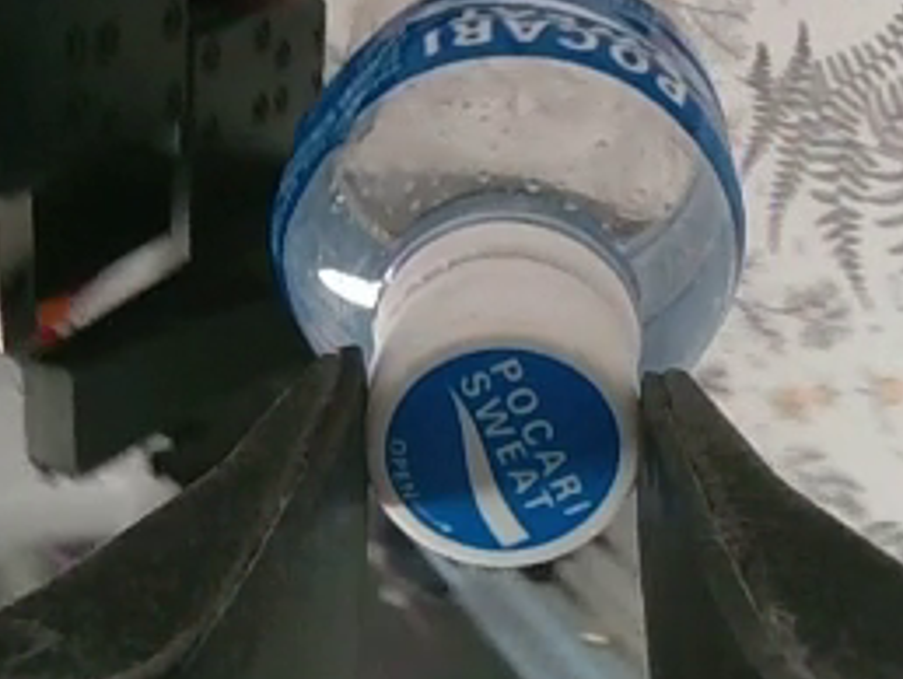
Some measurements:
Q: How far is the white bottle cap from where the picture was taken?
a) 79 mm
b) 135 mm
A: b)
Q: will need to grip the white bottle cap, how wide is it
a) 98 mm
b) 187 mm
c) 51 mm
d) 26 mm
A: d)
